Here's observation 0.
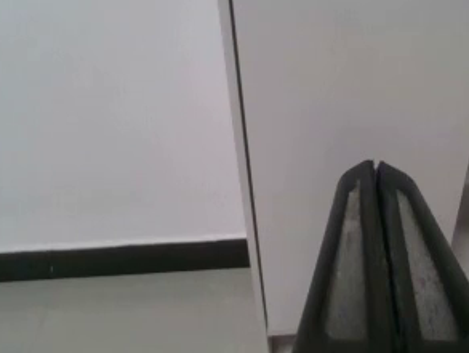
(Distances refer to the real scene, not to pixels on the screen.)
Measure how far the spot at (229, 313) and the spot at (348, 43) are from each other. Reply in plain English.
Around 629 mm.
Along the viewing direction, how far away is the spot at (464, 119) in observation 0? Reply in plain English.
Roughly 530 mm.
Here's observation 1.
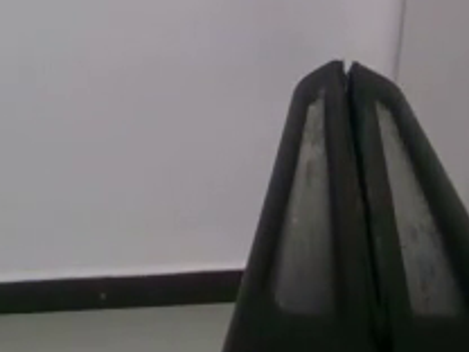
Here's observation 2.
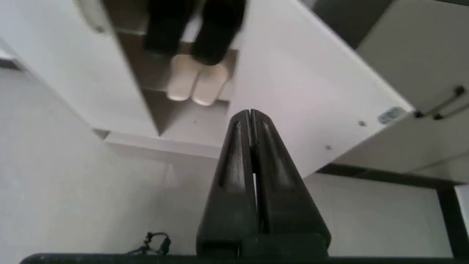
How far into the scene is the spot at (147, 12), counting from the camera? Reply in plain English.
Close to 575 mm.
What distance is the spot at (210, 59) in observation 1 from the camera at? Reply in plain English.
The depth is 844 mm.
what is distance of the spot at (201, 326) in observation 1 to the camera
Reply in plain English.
The camera is 1127 mm from the spot at (201, 326) in observation 1.
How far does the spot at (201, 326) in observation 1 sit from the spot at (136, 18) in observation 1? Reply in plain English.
About 509 mm apart.
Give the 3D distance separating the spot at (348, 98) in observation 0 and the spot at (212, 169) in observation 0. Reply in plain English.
About 443 mm.
